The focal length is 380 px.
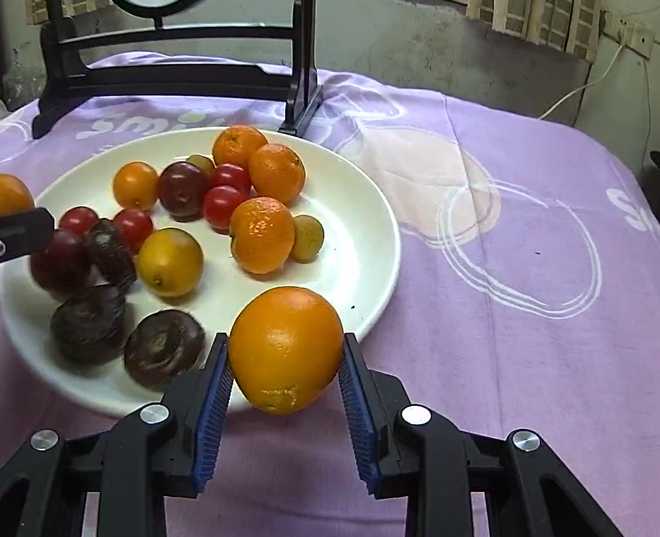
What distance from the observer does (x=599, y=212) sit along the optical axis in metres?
0.30

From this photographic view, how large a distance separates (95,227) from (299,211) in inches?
5.54

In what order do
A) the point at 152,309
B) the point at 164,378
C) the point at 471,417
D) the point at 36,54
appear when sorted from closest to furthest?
1. the point at 164,378
2. the point at 471,417
3. the point at 152,309
4. the point at 36,54

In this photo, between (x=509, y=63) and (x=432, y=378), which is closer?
(x=432, y=378)

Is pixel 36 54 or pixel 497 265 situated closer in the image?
pixel 497 265

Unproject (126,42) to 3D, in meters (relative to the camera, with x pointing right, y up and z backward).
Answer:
(-0.230, 0.262, -0.330)

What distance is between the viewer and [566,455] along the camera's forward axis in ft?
0.51

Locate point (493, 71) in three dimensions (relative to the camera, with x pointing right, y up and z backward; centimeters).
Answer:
(44.9, 50.5, -82.7)

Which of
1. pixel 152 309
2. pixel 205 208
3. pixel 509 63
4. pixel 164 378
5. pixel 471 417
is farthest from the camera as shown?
pixel 509 63

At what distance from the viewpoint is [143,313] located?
19.3 cm

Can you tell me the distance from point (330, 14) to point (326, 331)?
38.07 inches

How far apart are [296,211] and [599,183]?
0.35 m

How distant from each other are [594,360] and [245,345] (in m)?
0.22

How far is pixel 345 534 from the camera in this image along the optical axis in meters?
0.13

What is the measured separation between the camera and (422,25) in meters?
0.79

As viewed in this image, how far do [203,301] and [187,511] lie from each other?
0.12 m

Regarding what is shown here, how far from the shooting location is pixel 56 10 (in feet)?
0.98

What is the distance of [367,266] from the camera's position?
22.0cm

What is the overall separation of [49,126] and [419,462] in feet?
1.75

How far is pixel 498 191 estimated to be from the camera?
307 mm

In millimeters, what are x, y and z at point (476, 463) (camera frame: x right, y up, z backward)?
(33, -42, -70)

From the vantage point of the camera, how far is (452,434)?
0.07m

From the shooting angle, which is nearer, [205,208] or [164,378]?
[164,378]
